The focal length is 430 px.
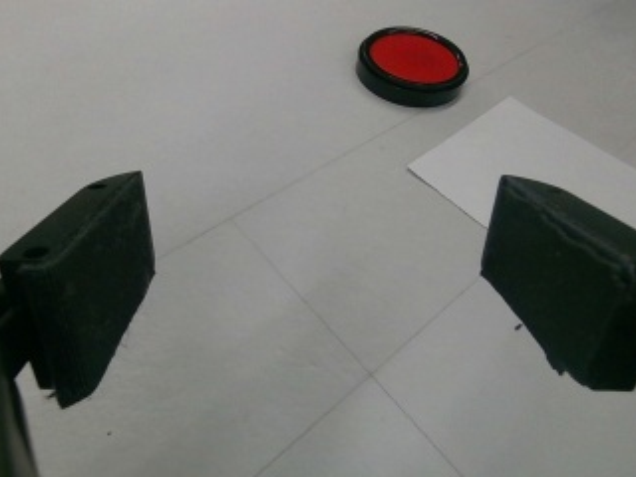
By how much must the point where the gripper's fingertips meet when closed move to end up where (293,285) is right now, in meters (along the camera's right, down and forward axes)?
(-0.008, 0.024, 0.074)

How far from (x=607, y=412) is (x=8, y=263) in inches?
7.77

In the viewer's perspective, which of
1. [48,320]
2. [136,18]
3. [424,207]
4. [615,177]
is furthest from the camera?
[136,18]

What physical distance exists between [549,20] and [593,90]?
0.089 metres

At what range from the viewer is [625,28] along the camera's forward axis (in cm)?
35.4

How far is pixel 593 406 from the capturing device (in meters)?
0.168

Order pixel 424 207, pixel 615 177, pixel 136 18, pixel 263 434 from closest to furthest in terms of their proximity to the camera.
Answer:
pixel 263 434, pixel 424 207, pixel 615 177, pixel 136 18

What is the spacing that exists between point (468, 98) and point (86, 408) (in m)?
0.262

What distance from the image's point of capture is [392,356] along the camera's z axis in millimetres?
170

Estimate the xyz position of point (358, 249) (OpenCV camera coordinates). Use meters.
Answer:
(0.018, 0.005, 0.198)

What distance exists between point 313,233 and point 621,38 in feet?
1.023

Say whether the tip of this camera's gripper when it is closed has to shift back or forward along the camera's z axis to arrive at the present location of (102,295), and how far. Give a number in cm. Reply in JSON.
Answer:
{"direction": "back", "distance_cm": 3.1}

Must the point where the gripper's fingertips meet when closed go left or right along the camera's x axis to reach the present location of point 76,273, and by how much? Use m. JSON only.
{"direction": "left", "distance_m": 0.038}

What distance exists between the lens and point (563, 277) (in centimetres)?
8.1

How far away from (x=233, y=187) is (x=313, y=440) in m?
0.119

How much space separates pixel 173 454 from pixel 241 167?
13.3cm

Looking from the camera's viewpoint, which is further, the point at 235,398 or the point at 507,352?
the point at 507,352

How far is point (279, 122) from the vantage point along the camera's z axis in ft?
0.794

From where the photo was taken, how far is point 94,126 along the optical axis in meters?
0.222

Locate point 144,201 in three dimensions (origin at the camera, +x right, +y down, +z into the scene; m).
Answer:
(-0.040, -0.008, 0.096)

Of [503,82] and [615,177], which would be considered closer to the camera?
[615,177]

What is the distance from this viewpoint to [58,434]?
13.7 centimetres

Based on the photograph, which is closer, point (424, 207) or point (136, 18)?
point (424, 207)

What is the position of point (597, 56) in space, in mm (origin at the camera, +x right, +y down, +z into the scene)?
(200, -131, 323)

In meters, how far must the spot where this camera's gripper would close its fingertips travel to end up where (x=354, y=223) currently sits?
0.100

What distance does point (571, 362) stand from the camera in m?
0.079

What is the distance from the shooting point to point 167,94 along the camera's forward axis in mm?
244
